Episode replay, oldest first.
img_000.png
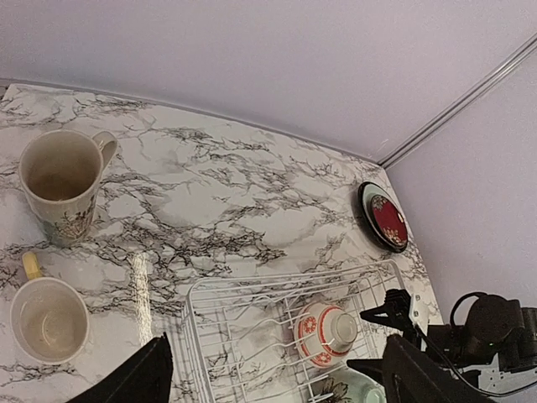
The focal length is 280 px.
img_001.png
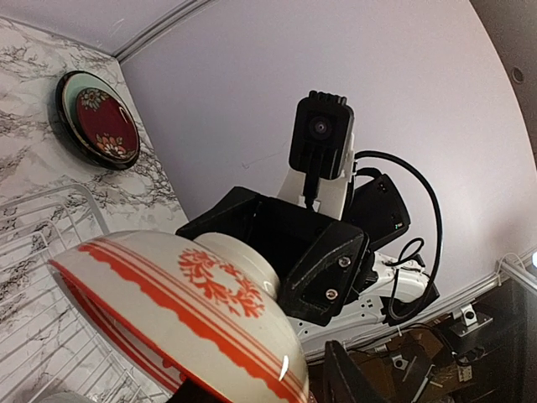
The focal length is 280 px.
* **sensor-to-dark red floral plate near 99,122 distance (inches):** 17.0
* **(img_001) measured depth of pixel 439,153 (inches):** 23.6
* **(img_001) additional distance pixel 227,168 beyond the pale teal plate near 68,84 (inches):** 12.1
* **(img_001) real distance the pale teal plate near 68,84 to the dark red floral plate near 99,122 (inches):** 3.7
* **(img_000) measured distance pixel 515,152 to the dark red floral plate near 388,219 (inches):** 18.1
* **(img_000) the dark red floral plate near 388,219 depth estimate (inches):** 29.2
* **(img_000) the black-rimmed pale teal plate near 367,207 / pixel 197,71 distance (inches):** 20.4
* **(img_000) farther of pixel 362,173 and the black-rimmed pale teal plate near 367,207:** pixel 362,173
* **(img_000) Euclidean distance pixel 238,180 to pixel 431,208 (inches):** 26.5
